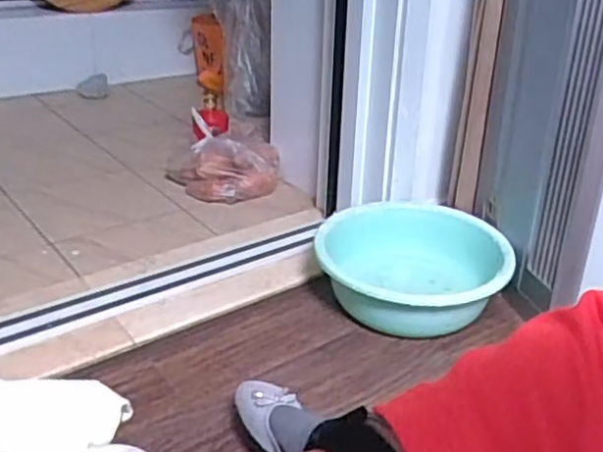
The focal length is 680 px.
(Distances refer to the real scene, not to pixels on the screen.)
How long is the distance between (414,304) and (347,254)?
178mm

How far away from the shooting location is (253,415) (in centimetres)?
90.8

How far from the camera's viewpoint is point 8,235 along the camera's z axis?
4.762ft

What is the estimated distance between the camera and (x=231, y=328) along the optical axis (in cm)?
117.2

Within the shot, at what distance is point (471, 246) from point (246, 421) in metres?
0.544

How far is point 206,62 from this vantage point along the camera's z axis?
2.275m

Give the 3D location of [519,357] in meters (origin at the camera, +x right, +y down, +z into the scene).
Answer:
(0.099, 0.060, 0.303)

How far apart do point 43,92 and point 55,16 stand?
0.796ft

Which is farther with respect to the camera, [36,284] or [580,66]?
[36,284]

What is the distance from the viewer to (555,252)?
1.145 meters

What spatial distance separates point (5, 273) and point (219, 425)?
22.89 inches

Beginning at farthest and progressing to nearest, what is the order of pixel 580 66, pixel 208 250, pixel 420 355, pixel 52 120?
pixel 52 120
pixel 208 250
pixel 420 355
pixel 580 66

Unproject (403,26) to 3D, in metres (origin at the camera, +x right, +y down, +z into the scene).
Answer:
(0.176, -0.344, 1.156)

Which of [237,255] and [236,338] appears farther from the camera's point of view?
[237,255]

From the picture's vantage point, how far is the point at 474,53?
3.876 ft

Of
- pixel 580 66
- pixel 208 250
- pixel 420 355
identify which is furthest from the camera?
pixel 208 250

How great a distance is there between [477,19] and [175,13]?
1293 millimetres

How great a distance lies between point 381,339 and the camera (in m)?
1.133

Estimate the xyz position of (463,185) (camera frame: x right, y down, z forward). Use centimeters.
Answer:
(31.2, -7.7, 128.7)

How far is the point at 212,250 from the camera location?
1365 mm

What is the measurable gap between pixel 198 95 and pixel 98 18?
364mm

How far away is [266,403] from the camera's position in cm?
91.0

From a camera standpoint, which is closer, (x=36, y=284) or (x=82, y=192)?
(x=36, y=284)
